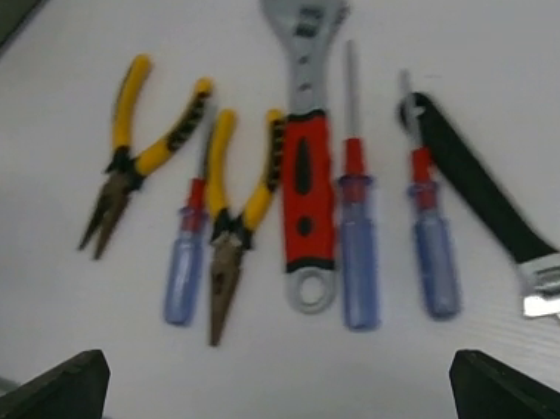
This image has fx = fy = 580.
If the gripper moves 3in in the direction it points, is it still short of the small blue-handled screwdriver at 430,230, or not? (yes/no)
yes
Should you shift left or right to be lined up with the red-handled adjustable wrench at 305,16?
right
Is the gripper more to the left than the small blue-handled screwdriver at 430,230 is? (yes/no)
yes
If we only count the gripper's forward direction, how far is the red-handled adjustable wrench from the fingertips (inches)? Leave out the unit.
12
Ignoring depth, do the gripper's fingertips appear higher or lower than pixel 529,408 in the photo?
higher
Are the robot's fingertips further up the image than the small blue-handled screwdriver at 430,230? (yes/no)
no
